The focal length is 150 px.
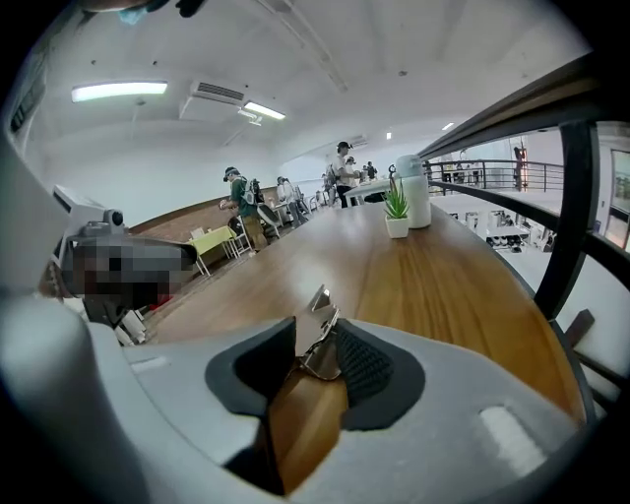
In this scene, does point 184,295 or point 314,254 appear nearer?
point 314,254

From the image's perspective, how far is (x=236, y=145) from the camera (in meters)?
3.203

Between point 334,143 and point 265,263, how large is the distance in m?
4.433

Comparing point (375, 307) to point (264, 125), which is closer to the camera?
point (375, 307)

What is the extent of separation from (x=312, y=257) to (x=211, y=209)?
348.3 centimetres

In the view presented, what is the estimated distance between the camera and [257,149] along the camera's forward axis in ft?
12.366

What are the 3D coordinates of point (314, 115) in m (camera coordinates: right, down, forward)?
(-0.054, -3.503, 3.205)

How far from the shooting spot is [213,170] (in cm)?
276.9

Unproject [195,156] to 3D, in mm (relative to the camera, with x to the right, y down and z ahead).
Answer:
(-2611, -1958, 2371)

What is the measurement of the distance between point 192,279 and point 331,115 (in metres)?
5.004

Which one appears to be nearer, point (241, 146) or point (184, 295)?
point (184, 295)

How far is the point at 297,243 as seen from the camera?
481 millimetres

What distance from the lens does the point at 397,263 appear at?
0.236 meters

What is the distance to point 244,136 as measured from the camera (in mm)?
3348

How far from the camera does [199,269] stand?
2.529m

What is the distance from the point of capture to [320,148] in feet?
12.532

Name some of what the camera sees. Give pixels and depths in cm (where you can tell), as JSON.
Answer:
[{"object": "plant", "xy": [396, 212], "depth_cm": 31.1}, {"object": "clip", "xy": [320, 331]}]

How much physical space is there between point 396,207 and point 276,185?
15.725 feet
